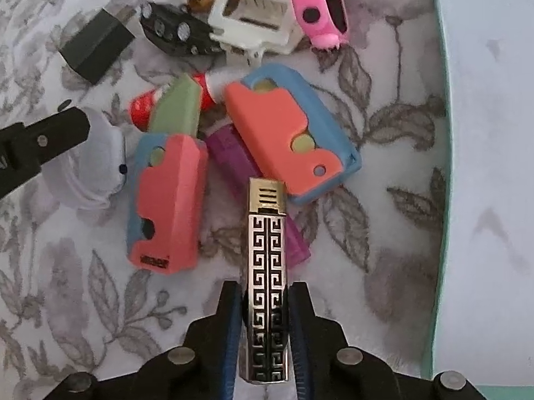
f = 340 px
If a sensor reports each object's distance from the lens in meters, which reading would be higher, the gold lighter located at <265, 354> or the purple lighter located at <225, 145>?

the purple lighter

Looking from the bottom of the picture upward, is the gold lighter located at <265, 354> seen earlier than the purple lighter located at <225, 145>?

yes

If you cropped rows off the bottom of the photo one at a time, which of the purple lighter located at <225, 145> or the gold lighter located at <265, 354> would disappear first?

the gold lighter

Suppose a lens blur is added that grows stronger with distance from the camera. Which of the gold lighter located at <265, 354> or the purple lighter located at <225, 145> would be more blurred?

the purple lighter

